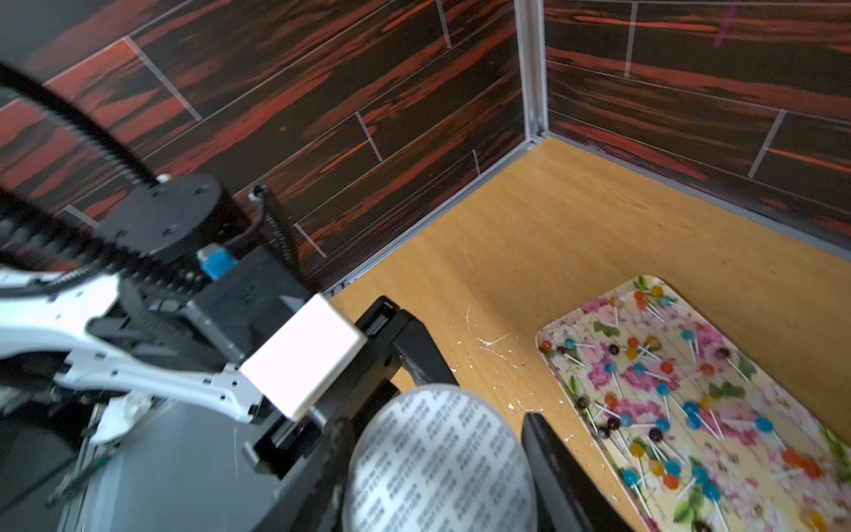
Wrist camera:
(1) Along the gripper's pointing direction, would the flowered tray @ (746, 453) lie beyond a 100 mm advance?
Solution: yes
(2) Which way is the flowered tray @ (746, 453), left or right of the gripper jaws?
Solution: right
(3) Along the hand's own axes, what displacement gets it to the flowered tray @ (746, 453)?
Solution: 347 mm to the right, 235 mm down, 147 mm forward
